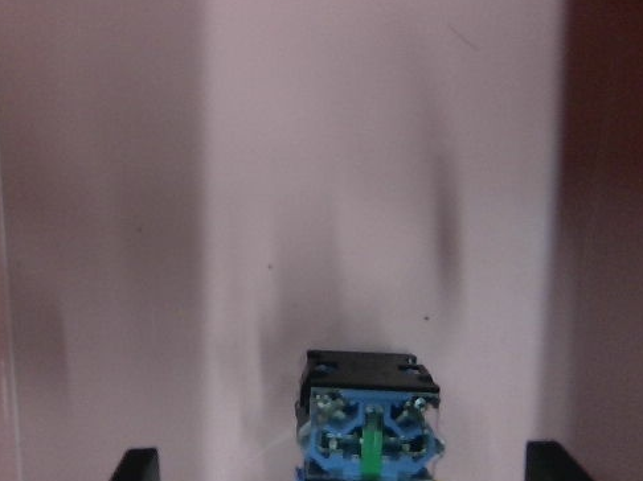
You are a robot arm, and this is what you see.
Quick one: depth of the spot near (371, 442) in m? Leave out the unit.
=> 0.152
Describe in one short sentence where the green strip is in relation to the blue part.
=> The green strip is in the middle of the blue part.
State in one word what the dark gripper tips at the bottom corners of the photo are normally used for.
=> Gripping
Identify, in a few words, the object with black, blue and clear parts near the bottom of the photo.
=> A small electrical or mechanical component
